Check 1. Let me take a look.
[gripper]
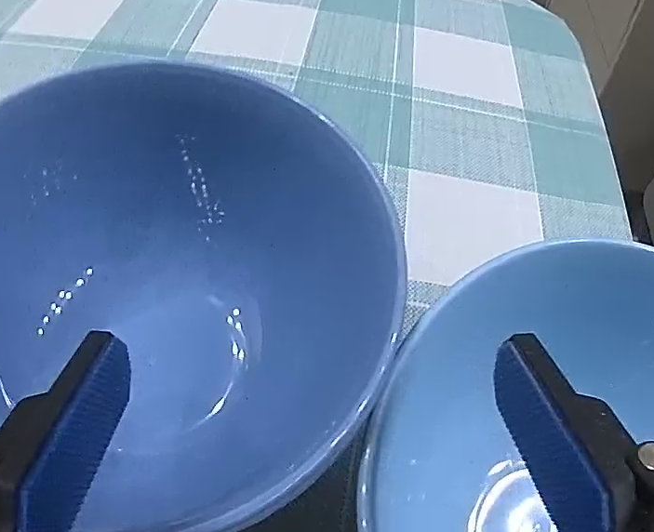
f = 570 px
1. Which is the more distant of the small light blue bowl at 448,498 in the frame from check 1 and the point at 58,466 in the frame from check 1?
The small light blue bowl at 448,498 in the frame from check 1
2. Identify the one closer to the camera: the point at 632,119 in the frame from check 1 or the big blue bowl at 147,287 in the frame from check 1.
The big blue bowl at 147,287 in the frame from check 1
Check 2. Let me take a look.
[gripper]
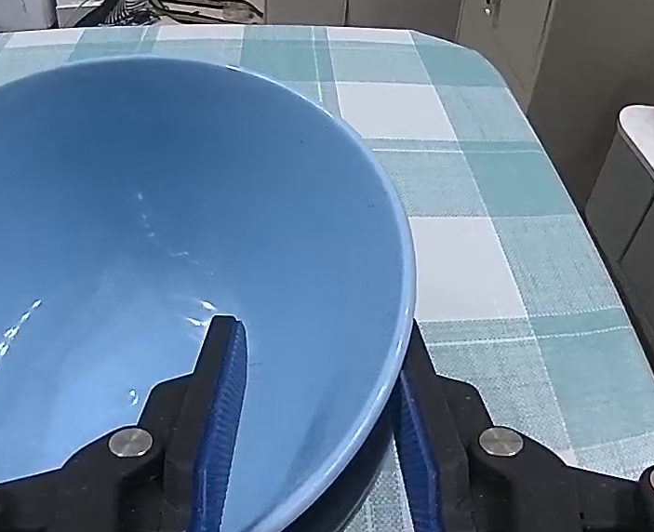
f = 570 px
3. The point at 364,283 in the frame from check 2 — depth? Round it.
14 centimeters
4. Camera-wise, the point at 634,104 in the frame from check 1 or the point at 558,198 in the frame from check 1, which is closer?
The point at 558,198 in the frame from check 1
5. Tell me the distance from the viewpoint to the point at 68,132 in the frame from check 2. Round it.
18 centimeters
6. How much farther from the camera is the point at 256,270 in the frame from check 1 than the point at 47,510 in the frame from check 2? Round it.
15 centimeters
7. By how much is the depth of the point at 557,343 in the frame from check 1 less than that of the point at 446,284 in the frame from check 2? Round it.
8 centimeters
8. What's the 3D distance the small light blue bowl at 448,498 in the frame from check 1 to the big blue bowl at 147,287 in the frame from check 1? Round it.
14 centimeters
